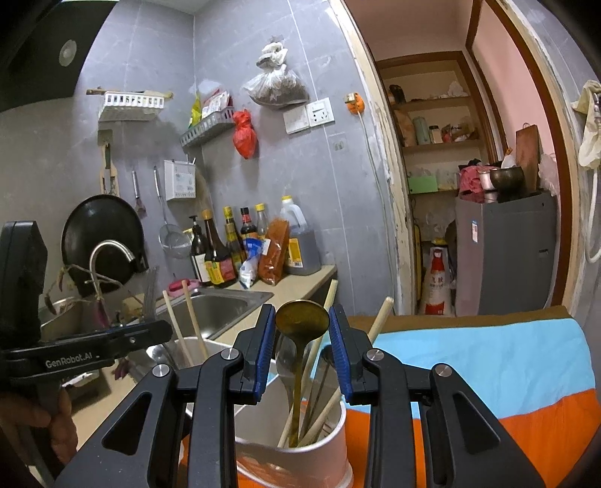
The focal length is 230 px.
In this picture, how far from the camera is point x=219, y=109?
Roughly 71 cm.

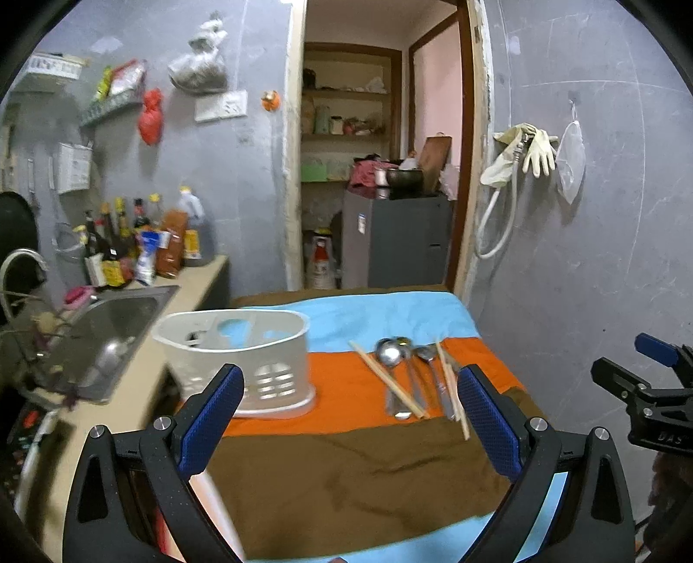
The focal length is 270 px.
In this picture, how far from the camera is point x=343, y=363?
Roughly 41 cm.

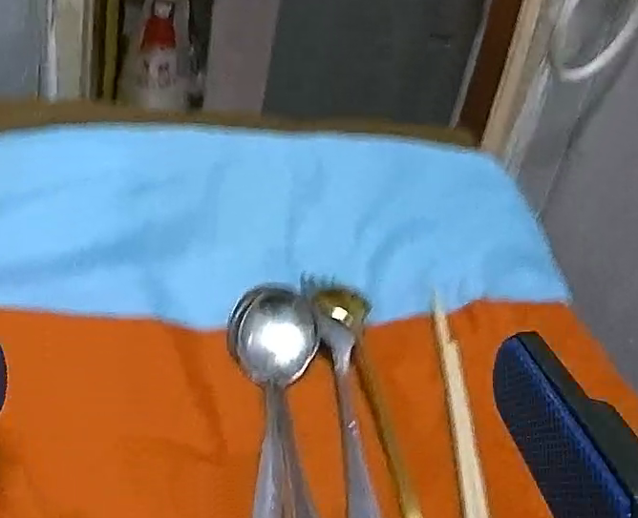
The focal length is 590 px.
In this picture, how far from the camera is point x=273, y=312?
Roughly 27 cm.

